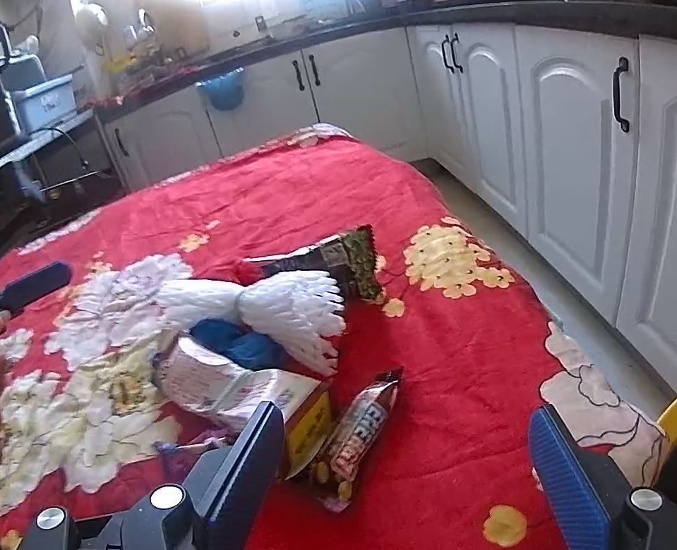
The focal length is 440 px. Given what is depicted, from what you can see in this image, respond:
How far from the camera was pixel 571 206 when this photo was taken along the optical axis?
0.83 metres

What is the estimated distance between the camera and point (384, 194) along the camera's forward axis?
0.40 m

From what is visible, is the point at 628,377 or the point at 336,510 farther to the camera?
the point at 628,377

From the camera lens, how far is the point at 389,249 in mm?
329

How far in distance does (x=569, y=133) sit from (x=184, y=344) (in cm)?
81.4

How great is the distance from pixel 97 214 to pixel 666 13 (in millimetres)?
944

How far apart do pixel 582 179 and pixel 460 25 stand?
0.63 meters

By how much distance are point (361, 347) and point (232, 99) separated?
150.7 cm

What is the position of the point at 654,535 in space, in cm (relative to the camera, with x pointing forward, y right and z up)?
(5.1, 5.4, -4.6)

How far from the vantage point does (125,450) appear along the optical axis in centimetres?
23.4

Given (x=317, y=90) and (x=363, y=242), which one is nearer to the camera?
(x=363, y=242)

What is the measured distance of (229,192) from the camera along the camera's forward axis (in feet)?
1.84

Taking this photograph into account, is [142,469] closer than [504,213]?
Yes

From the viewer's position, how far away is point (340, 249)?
272mm

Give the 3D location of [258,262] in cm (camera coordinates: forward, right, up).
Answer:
(31.6, -6.0, 0.9)

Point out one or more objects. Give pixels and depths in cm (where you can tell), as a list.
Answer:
- dark wrapper (351, 256): 27.4 cm
- pale printed packet (227, 386): 21.2 cm
- candy wrapper (358, 439): 18.9 cm
- red floral cloth (411, 545): 15.1 cm
- foam net (270, 305)

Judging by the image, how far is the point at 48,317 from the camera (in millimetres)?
416

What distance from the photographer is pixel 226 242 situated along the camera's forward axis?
43.1cm
